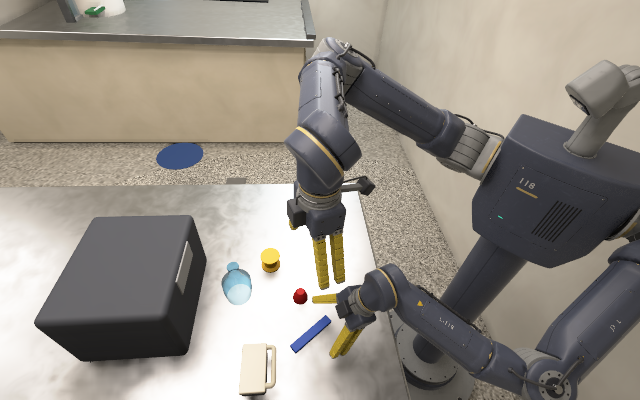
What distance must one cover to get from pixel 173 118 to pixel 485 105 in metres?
2.435

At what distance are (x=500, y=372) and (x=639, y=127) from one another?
38.93 inches

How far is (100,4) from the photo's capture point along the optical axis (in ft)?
7.819

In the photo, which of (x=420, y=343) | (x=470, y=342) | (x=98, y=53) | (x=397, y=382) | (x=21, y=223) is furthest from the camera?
(x=98, y=53)

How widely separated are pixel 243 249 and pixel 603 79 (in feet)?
3.256

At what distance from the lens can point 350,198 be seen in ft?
4.131

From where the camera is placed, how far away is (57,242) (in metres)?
1.032

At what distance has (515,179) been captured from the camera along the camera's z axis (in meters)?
0.783

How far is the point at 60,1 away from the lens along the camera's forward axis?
2209mm

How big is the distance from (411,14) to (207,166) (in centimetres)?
229.0

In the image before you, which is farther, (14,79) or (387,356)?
(14,79)

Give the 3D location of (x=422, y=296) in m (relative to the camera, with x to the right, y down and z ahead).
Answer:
(0.213, 0.201, 0.657)

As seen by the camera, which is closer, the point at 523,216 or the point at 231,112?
the point at 523,216

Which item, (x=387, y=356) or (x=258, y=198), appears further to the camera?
(x=258, y=198)

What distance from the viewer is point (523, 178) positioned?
0.767 meters

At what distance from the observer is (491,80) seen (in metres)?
1.767

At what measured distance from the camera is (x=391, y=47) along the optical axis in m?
3.434

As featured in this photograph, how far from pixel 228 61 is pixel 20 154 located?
200.8 cm

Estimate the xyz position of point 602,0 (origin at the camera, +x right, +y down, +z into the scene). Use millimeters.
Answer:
(1020, -720, 1141)

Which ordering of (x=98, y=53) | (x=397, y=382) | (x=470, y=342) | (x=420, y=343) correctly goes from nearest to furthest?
(x=470, y=342), (x=397, y=382), (x=420, y=343), (x=98, y=53)

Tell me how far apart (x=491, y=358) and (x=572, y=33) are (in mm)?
1348

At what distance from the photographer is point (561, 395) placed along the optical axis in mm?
586

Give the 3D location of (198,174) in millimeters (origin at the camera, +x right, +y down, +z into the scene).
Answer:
(-1027, -216, 2670)
